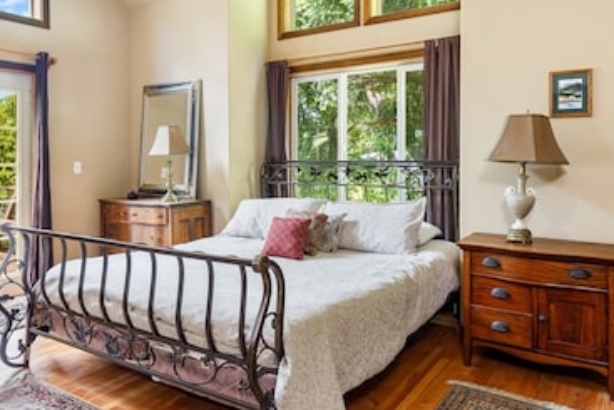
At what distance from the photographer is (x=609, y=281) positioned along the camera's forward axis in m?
2.60

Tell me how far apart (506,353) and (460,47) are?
2021 mm

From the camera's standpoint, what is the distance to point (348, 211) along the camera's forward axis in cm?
371

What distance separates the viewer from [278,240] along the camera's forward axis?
3.36 m

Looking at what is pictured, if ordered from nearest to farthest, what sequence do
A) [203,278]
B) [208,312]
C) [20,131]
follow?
[208,312] → [203,278] → [20,131]

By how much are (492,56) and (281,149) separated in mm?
2205

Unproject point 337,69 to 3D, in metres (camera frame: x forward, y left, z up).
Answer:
(4.41, -0.28, 1.24)

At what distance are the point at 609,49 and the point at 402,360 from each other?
224cm

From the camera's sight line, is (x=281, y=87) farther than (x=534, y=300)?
Yes

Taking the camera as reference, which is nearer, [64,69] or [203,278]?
[203,278]

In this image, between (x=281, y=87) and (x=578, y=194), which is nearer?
(x=578, y=194)

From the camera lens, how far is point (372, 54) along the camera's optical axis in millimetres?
4140

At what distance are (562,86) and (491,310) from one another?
143cm

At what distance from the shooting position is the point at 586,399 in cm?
266

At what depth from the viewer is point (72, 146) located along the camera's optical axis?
4756 millimetres

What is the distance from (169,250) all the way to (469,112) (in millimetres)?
2162

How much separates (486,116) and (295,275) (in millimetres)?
1655

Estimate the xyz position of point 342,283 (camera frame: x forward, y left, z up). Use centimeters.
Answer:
(267, -19, -40)

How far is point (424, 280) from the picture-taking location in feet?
9.97

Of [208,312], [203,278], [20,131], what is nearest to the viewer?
[208,312]

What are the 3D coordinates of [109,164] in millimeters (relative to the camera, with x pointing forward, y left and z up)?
(5110, 2023, 426)

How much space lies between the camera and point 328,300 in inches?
92.7

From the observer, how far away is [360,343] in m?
2.43
